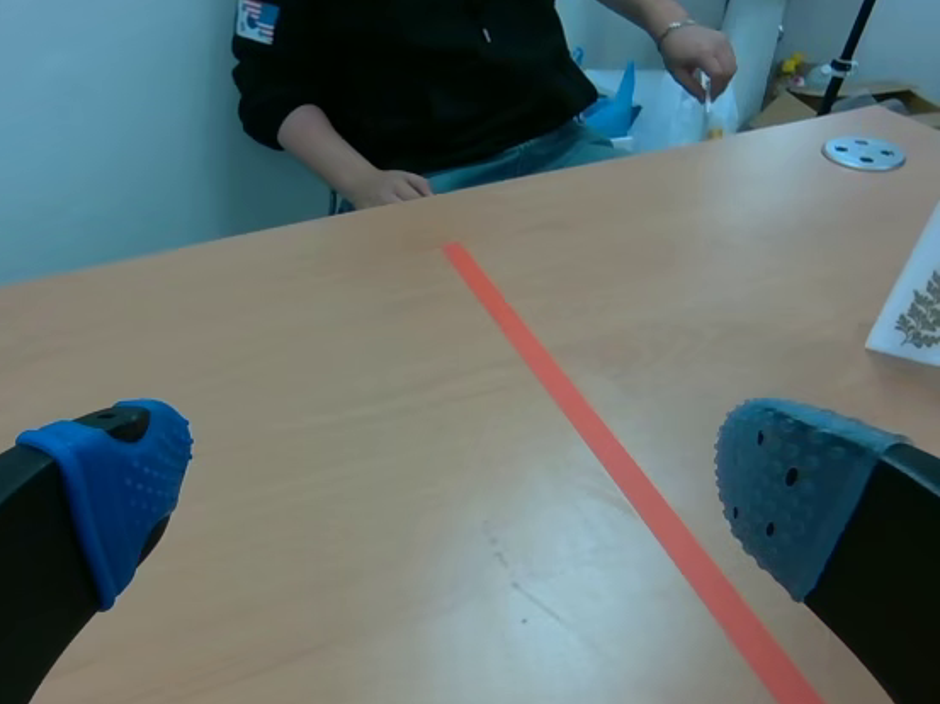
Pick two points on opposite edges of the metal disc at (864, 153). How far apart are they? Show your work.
True size ~ 8.1 cm
Edges: (823, 153), (903, 153)
Apparent size = 903 - 823 = 80 px
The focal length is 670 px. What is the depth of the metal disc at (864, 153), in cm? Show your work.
Depth = focal length * true size / apparent size = 670 * 8.1 / 80 = 67.8 cm
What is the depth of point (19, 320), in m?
0.568
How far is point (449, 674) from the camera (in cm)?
32.9
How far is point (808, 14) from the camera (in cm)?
257.5
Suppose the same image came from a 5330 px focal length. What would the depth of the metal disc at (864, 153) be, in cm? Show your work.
Depth = focal length * true size / apparent size = 5330 * 8.1 / 80 = 539.7 cm
